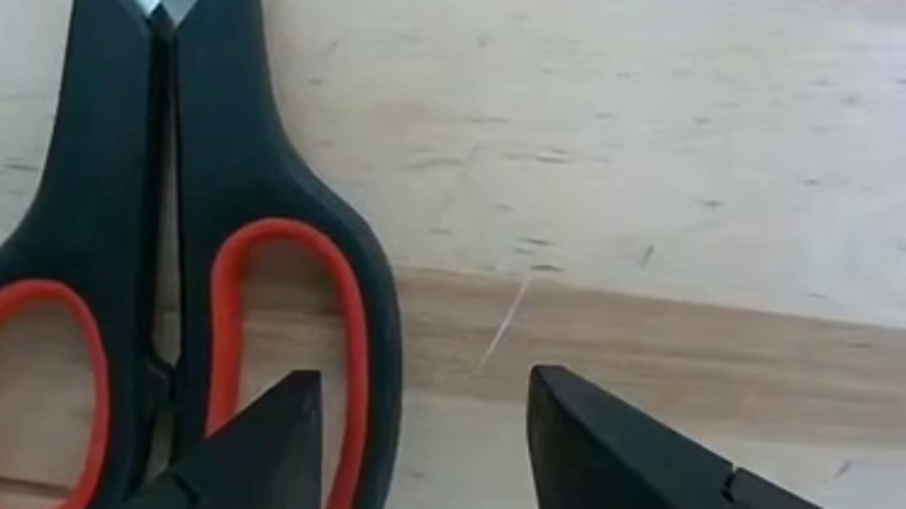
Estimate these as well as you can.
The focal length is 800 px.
Q: Is the red-and-black scissors at (140, 295) to the gripper's left or to its right?
A: Left
Q: Moving forward 2 centimeters along where it's aimed, does the hand stay short of the red-and-black scissors at (140, 295)?
A: No
